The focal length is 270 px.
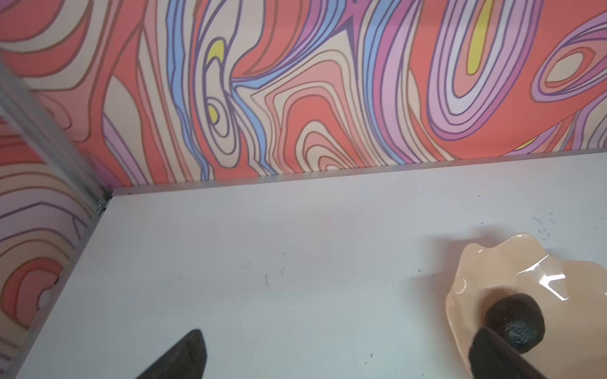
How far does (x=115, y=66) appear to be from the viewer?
1.509ft

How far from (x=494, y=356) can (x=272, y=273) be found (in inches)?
15.04

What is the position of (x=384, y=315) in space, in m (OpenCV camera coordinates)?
(0.118, 0.170, 0.371)

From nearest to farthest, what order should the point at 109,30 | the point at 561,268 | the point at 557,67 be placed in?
the point at 561,268 → the point at 109,30 → the point at 557,67

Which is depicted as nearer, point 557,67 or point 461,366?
point 461,366

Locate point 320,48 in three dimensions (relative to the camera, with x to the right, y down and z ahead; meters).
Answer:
(0.031, -0.218, 0.445)

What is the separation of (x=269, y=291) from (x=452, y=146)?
1.581 feet

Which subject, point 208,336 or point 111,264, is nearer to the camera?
point 208,336

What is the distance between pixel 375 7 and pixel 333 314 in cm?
43.9

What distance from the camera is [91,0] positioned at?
15.95 inches

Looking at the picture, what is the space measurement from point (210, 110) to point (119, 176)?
0.25 metres

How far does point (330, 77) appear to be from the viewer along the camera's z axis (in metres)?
0.47

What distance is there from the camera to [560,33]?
42.4 centimetres

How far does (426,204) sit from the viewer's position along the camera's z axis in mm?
497

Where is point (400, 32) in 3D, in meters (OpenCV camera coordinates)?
(0.162, -0.242, 0.429)

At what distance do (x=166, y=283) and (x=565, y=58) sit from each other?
793 mm

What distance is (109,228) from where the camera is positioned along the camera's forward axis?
0.52 metres

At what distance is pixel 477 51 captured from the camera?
44.5 cm

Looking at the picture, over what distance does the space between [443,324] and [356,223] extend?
0.20 m

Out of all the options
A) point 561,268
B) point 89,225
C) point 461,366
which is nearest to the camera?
point 461,366

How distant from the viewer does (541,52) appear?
0.45 metres

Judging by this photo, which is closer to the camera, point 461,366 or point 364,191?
point 461,366

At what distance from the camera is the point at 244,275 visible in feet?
1.43
